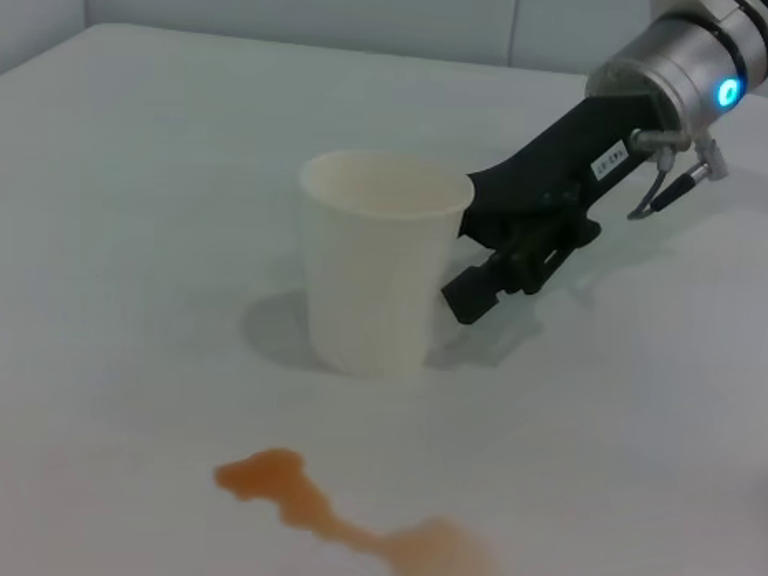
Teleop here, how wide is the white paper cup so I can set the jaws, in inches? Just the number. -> 2.3
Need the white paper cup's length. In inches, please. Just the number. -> 3.8
